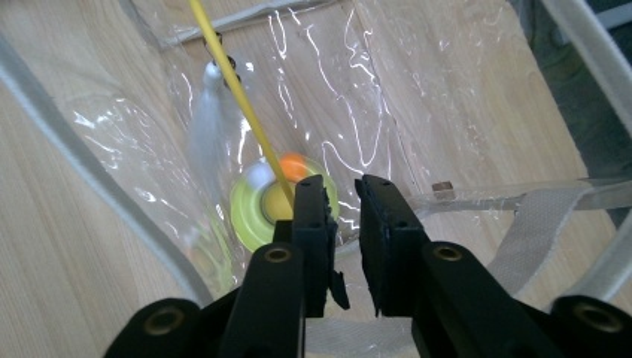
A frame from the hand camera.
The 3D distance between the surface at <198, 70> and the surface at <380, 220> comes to 27.2 cm.
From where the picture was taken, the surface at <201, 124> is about 29.6 cm away.
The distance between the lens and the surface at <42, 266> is 26.5 cm.
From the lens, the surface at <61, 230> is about 26.9 cm away.
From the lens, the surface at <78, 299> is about 26.7 cm away.
